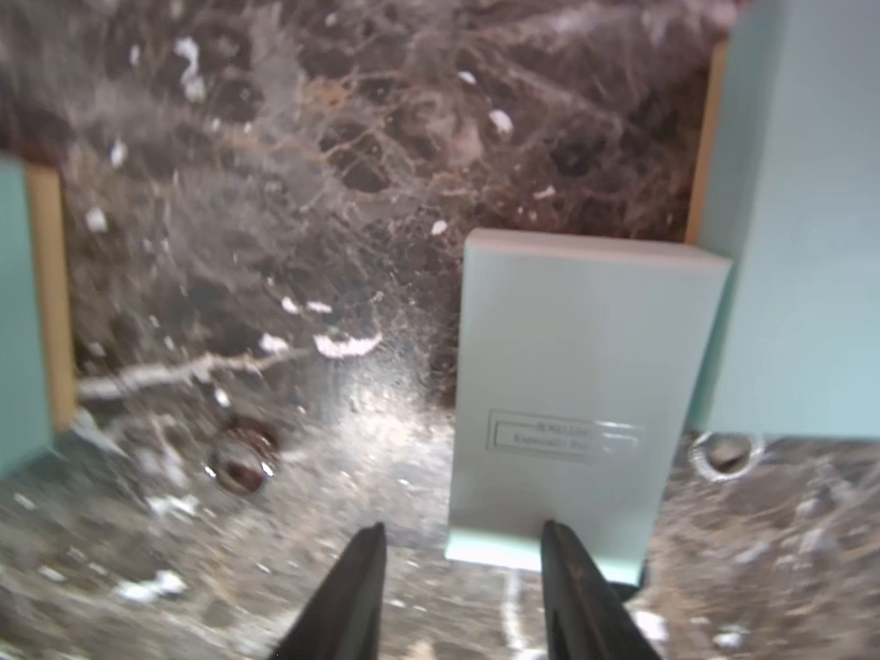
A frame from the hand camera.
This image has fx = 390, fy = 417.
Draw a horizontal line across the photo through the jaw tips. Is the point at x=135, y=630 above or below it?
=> The point at x=135, y=630 appears below the jaw tips in the photo.
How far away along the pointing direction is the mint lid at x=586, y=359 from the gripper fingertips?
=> Approximately 7 millimeters.
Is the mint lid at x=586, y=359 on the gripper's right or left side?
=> Pretty sure it's right.
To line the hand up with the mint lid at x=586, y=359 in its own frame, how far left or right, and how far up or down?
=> You'd move 26 millimeters right and 46 millimeters up.
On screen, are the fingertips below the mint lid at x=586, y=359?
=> Yes.
